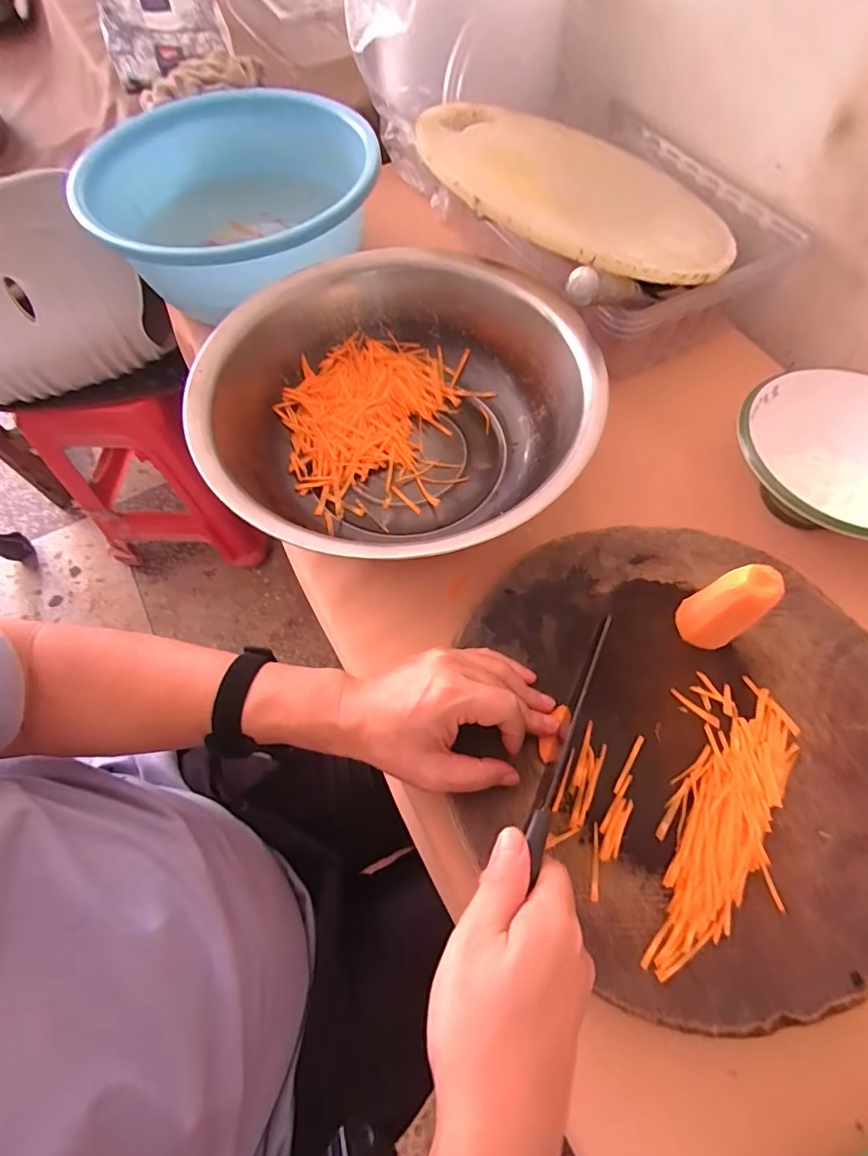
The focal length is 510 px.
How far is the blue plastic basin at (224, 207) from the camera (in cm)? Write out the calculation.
Edges: (112, 249), (362, 117)
Physical size ≈ 35.5 cm
Size in pixels = √((362 − 112)² + (249 − 117)²) = 283 px
Depth = focal length × physical size ÷ size in pixels = 510 × 35.5 ÷ 283 = 64.0 cm
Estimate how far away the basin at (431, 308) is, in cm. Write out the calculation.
Edges: (183, 403), (609, 403)
Physical size ≈ 42.7 cm
Size in pixels = 609 − 183 = 426 px
Depth = focal length × physical size ÷ size in pixels = 510 × 42.7 ÷ 426 = 51.1 cm
